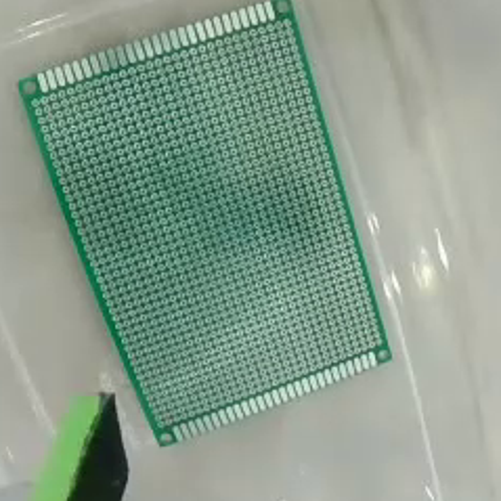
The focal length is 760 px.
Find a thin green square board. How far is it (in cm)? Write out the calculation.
Pixel: (183, 139)
Endpoints: (84, 264), (340, 179)
Span in the image = sqrt((340 - 84)^2 + (264 - 179)^2) = 270 px
True span ≈ 7.9 cm
Depth = focal length * true span / span in the image = 760 * 7.9 / 270 = 22.2 cm
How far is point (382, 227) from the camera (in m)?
0.233
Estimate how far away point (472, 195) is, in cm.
24.0
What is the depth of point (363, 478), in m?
0.251
